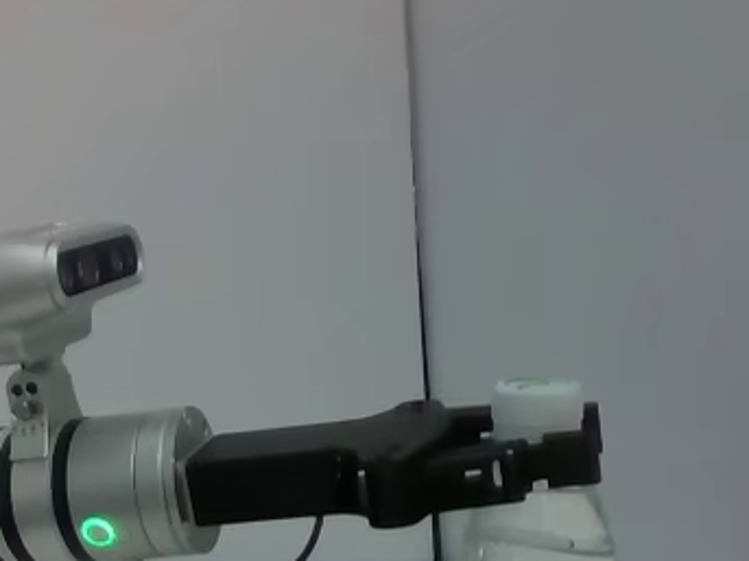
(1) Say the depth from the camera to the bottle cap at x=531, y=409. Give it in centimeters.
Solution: 45.7
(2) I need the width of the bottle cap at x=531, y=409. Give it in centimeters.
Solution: 2.0
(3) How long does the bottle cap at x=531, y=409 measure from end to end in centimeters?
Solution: 3.1
